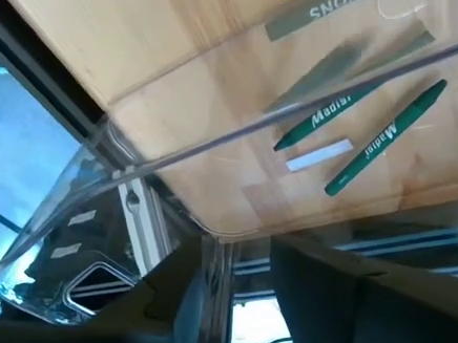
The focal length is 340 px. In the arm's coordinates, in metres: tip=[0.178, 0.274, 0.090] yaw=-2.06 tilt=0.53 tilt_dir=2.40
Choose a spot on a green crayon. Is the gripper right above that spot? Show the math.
Green crayon: pixel (404, 120)
Spot straight below the gripper: (257, 84)
Gap right in the picture ≈ 0.075 m
Gap up in the picture ≈ -0.011 m
Picture right, in the arm's axes = (cos(yaw), sin(yaw)) = (cos(-2.06), sin(-2.06)) = (-0.470, -0.883)
Picture up, in the arm's axes = (-sin(yaw), cos(yaw)) = (0.883, -0.470)
Move = gap right * picture right + gap up * picture up = 0.075 * (-0.470, -0.883) + (-0.011) * (0.883, -0.470) = (-0.045, -0.061) m
Target = tip + move = (0.178, 0.274) + (-0.045, -0.061) = (0.133, 0.213) m
Length of the move = sqrt((-0.045)^2 + (-0.061)^2) = 0.076 m
Lined up (within 0.02 m)? 0.076 >= 0.02, so no
